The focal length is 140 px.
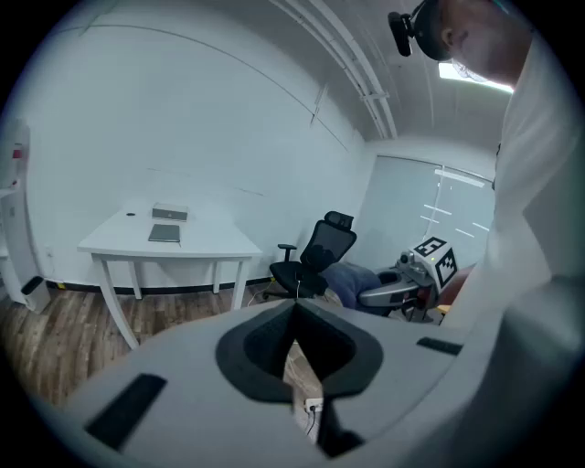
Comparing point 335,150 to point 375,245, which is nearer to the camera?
point 335,150

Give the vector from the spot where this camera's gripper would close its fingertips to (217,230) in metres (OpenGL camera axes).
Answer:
(-0.539, 0.069, -0.769)

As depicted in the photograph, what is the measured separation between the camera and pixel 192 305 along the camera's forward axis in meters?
0.994

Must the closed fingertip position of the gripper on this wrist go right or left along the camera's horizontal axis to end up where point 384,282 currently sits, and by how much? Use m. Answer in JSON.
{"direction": "right", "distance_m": 0.176}

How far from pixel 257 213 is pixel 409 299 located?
132.7 centimetres

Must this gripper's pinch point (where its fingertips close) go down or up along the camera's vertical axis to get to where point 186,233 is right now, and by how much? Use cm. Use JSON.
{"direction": "up", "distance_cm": 5.0}

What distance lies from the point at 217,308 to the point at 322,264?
3.823 feet

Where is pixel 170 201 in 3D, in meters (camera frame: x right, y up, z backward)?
(-0.899, 0.230, -0.794)

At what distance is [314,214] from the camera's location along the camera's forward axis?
1.934m

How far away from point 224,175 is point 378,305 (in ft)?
4.029

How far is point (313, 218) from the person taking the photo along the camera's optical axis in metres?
1.940

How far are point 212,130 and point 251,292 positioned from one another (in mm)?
1632

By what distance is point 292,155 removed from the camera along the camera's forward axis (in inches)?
53.23

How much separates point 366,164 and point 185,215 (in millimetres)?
2784

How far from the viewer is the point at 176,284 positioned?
1003mm

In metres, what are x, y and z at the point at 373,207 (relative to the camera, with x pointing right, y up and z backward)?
(1.382, 0.438, -2.196)

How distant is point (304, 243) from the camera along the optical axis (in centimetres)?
202.7

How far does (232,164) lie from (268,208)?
1.834 ft

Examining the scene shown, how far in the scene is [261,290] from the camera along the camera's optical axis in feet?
5.278

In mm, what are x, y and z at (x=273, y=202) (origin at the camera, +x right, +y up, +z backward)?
(-214, 322, -1421)

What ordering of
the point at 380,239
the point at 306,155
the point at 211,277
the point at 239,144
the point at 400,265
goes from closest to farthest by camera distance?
the point at 400,265 < the point at 239,144 < the point at 211,277 < the point at 306,155 < the point at 380,239

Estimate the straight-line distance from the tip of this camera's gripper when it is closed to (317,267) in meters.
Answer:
1.481

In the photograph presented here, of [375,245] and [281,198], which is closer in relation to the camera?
[281,198]

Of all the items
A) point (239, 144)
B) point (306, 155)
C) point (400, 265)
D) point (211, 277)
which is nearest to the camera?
point (400, 265)

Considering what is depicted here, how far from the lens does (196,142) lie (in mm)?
766

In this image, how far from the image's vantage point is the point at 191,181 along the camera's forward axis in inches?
33.63

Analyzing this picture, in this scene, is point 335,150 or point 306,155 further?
point 335,150
